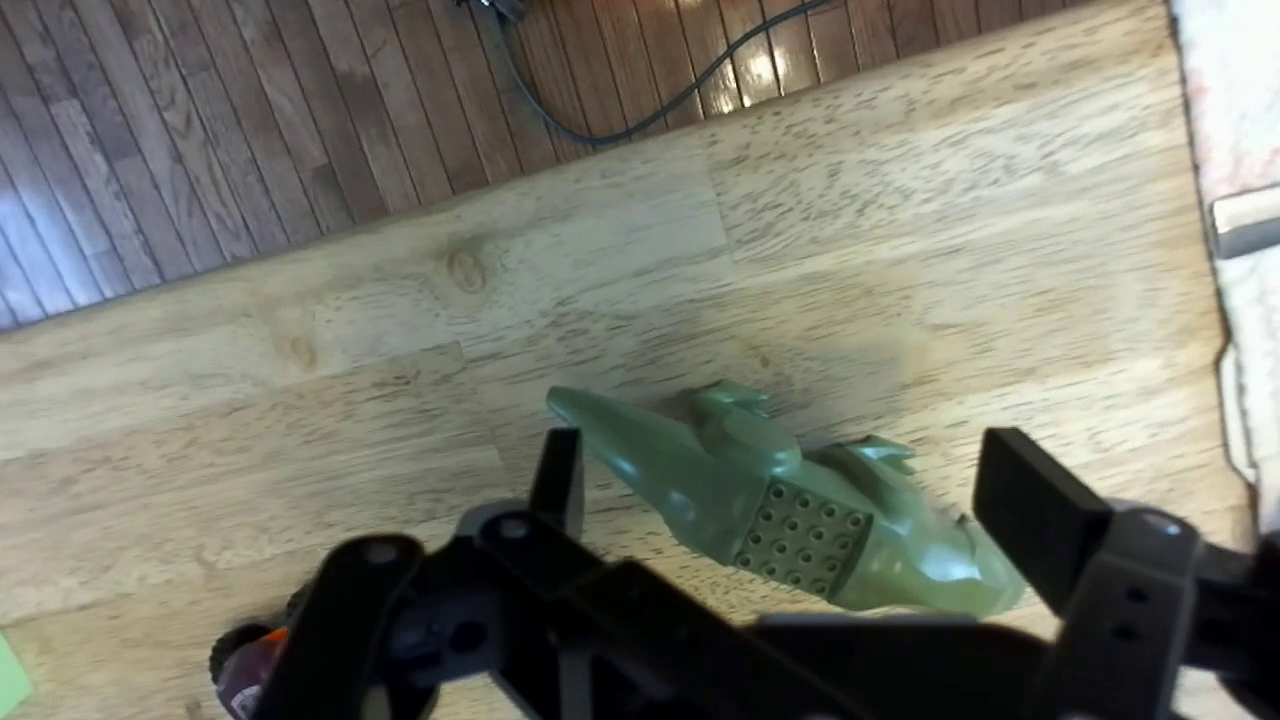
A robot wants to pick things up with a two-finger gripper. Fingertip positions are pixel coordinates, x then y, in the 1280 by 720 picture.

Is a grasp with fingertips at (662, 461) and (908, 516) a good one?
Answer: No

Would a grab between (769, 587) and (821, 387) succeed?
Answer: Yes

